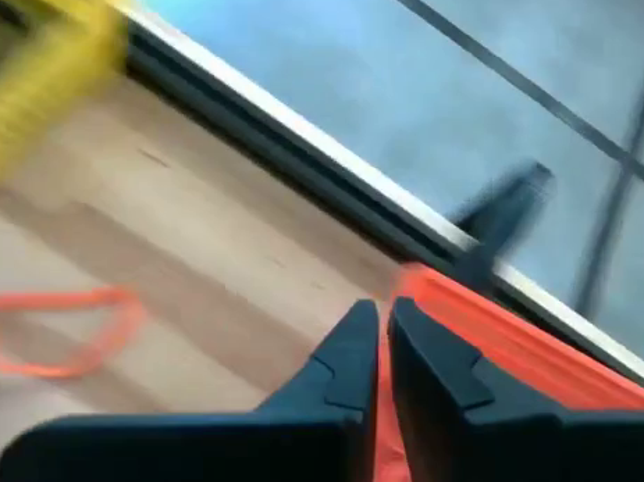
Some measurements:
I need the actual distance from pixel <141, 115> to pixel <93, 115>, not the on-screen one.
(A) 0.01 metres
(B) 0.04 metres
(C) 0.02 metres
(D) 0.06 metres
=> C
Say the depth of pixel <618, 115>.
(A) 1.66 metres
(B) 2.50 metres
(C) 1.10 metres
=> A
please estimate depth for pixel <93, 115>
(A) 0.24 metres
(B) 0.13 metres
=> A
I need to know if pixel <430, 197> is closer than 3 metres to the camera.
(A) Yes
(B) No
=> A
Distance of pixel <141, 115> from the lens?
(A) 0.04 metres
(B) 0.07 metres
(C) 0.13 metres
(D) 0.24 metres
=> D
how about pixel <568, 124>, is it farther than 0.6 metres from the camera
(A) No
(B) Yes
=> B
